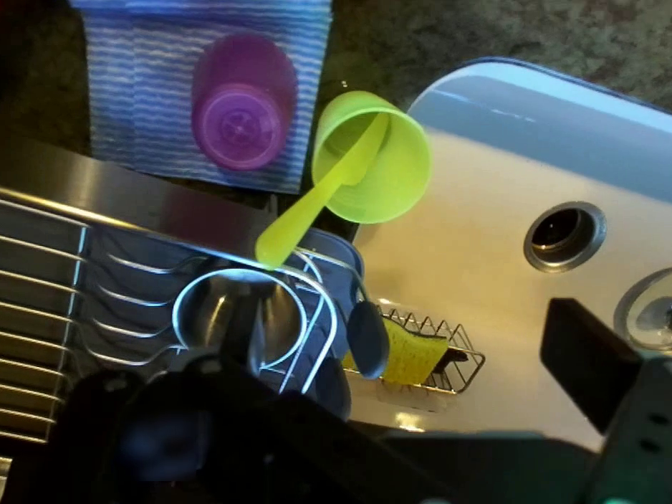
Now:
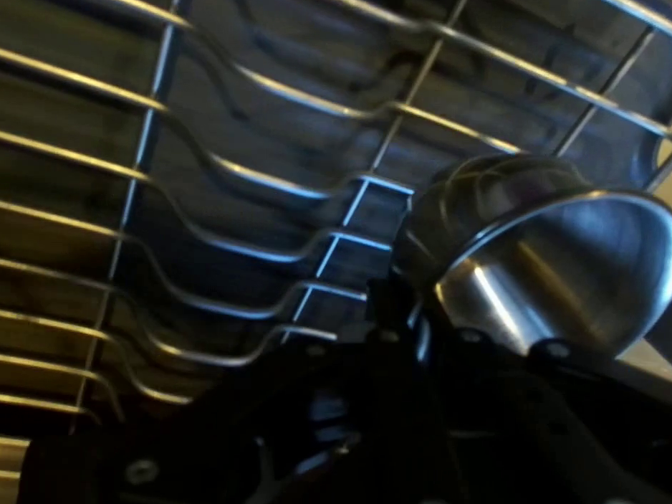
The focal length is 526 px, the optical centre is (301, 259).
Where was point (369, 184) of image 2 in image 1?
hidden
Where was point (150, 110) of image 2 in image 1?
[75, 290]
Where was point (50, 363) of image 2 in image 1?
[30, 414]
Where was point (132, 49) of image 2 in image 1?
[65, 265]
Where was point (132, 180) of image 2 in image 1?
[69, 320]
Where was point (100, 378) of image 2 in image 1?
[58, 423]
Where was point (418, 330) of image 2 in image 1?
on the gripper
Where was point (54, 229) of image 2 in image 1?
[31, 343]
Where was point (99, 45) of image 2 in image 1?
[49, 264]
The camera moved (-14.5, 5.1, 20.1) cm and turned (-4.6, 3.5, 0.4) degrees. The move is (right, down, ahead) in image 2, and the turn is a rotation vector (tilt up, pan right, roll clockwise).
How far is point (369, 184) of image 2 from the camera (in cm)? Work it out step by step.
In image 1: hidden, so can't triangulate
Depth ≈ 24.0 cm
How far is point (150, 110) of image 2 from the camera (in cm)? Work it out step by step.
In image 1: (75, 290)
Lens distortion: small
Corrected for the turn = (75, 290) rotated by (4.6, -3.5, -0.4) degrees = (36, 250)
Shift in y = 250 - 110 = 140 px
Pixels from centre = 250 - 259 = -9 px
Depth = (focal length * move down - pixels from centre * move ahead) / shift = (526 * 5.1 - (-9) * 20.1) / 140 = (2682.6 - (-180.9)) / 140 = 2863.5 / 140 = 20.5 cm
